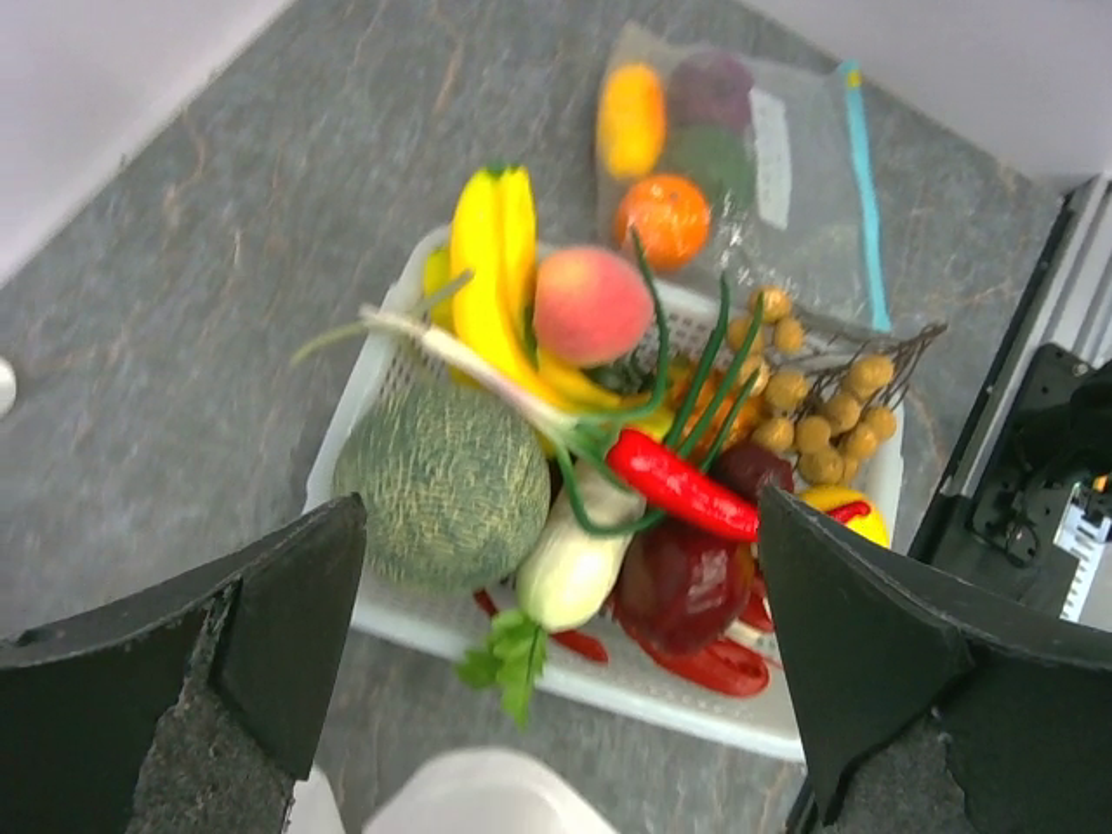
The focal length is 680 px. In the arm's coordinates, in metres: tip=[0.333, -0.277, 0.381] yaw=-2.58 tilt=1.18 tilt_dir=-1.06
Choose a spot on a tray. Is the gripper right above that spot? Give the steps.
Tray: pixel (379, 372)
Spot straight below the gripper: (518, 579)
Error right in the picture ~ -0.087 m
Error up in the picture ~ 0.126 m
Picture right, in the arm's axes = (cos(yaw), sin(yaw)) = (cos(-2.58), sin(-2.58)) = (-0.846, -0.533)
Picture up, in the arm's axes = (-sin(yaw), cos(yaw)) = (0.533, -0.846)
Move = error right * picture right + error up * picture up = -0.087 * (-0.846, -0.533) + 0.126 * (0.533, -0.846) = (0.141, -0.060) m
Goal = tip + move = (0.333, -0.277) + (0.141, -0.060) = (0.474, -0.337) m
Distance to move = sqrt(0.141**2 + (-0.060)**2) = 0.153 m
Lined up (within 0.02 m)? 0.153 >= 0.02, so no
